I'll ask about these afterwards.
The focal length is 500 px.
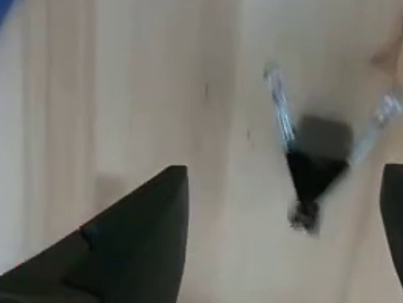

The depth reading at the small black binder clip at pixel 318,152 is 14.4cm.
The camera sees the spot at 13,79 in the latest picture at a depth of 16.9cm.
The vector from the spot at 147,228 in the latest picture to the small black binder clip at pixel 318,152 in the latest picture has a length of 8.0cm.
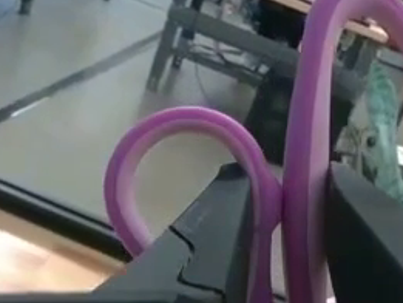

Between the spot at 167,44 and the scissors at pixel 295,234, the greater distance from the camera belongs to the spot at 167,44.
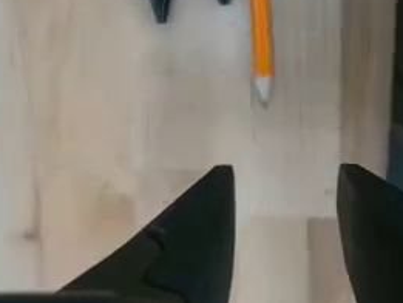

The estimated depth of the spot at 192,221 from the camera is 7.8cm.
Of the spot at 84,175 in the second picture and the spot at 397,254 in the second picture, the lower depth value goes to the spot at 397,254 in the second picture.
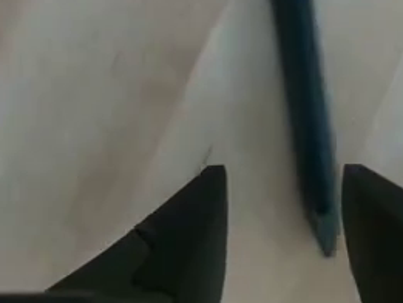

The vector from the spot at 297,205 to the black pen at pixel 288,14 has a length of 4.6cm.
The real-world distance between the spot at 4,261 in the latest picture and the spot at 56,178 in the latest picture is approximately 2.3cm.
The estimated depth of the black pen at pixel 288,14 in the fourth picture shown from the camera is 11.3cm.
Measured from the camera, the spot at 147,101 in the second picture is 299.3cm away.
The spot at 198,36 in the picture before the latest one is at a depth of 20.5cm.
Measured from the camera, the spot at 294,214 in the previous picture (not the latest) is 21.5cm away.
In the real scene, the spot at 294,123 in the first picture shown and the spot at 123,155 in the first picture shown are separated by 5.7cm, point to point.
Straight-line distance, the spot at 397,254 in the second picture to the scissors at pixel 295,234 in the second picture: 3.4cm.
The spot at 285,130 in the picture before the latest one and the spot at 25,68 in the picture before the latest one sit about 11.5cm from each other.
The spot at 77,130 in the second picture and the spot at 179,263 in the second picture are 245.3cm apart.
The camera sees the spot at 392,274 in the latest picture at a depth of 8.0cm.
